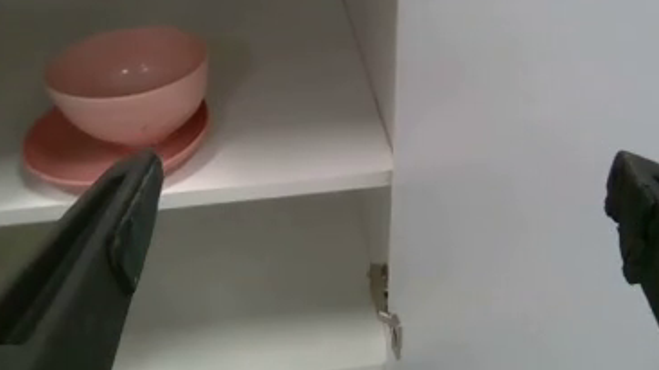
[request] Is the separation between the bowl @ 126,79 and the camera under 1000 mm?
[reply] yes
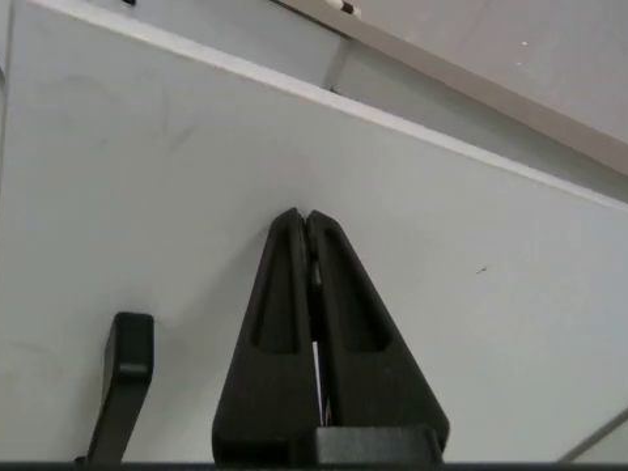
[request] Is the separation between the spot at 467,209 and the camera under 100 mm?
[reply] no
